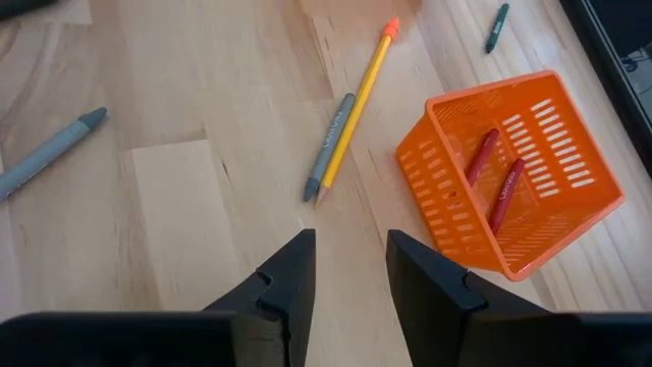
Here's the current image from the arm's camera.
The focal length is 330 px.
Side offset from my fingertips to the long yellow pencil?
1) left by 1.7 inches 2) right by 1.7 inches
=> 2
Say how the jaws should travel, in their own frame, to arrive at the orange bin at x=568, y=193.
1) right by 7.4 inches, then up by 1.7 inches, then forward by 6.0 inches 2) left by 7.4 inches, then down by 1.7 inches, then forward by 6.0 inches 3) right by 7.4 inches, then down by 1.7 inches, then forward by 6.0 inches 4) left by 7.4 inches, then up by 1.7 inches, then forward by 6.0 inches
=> 3
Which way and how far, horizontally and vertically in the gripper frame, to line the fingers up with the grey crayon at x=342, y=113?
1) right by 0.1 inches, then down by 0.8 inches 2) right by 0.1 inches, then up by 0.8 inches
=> 2
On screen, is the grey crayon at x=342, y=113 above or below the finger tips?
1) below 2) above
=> 2
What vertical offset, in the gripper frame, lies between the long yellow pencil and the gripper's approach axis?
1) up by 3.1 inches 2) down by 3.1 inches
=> 1
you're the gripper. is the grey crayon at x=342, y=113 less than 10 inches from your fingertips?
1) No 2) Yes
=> 2
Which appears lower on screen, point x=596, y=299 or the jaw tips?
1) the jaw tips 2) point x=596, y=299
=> 2
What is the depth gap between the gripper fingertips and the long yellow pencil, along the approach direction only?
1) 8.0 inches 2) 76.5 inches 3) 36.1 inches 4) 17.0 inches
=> 1
